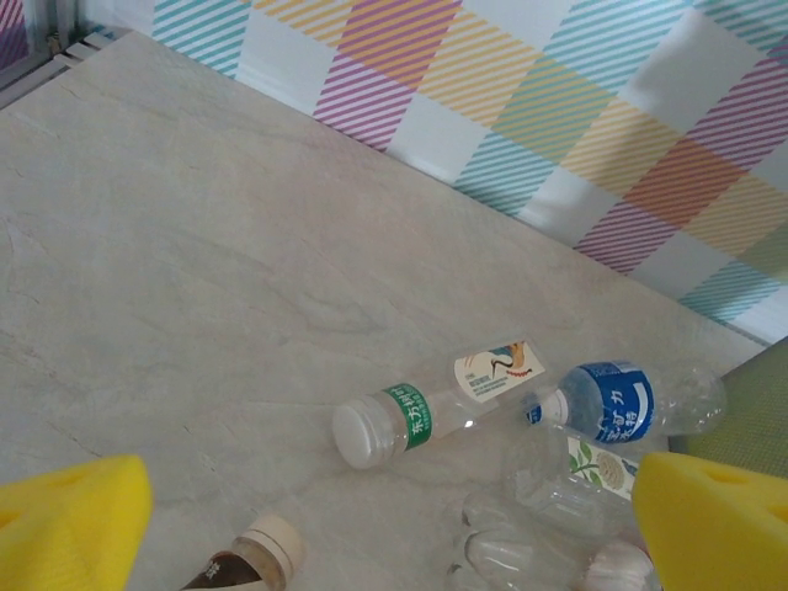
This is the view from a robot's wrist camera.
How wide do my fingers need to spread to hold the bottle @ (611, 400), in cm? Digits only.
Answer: 6.2
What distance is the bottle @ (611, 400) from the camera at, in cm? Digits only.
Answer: 36.1
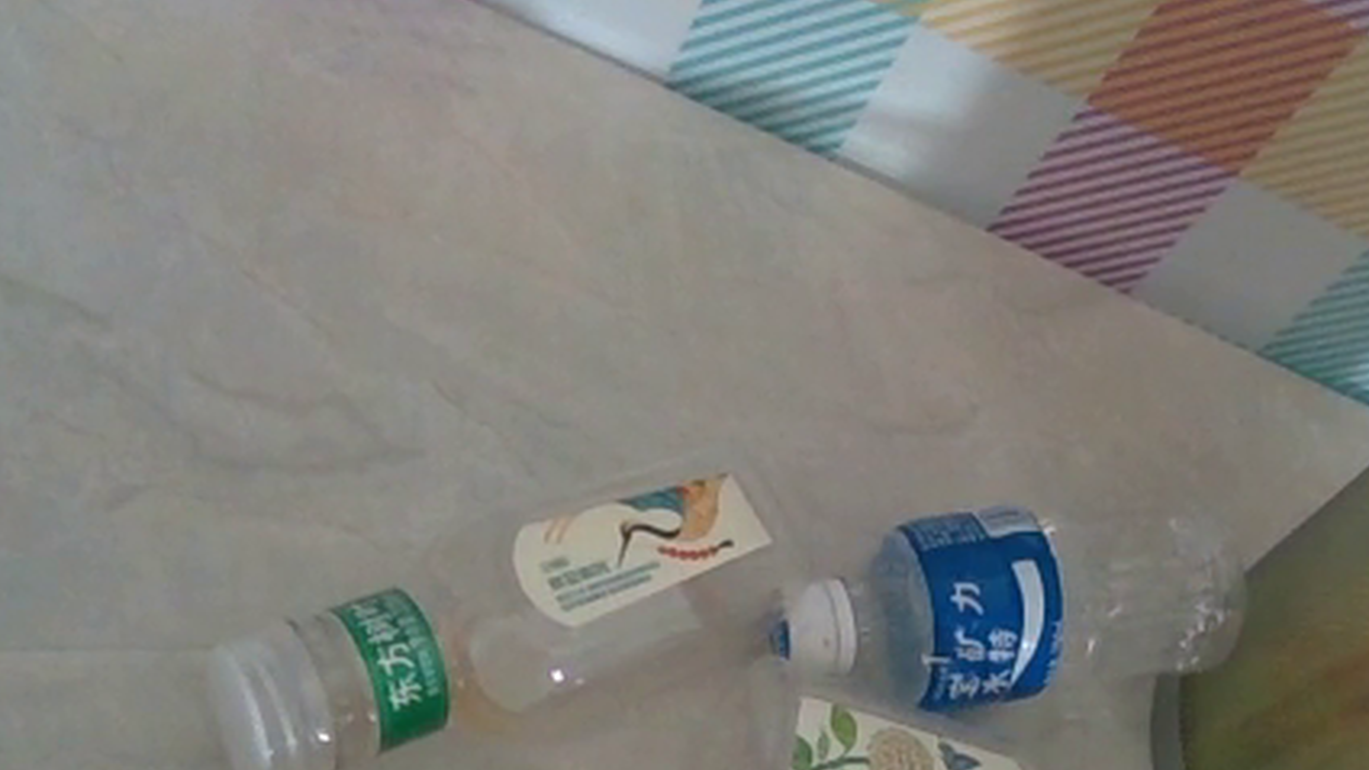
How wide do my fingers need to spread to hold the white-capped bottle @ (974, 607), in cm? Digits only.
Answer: 6.2
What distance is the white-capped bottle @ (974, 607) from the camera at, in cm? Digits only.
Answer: 40.2
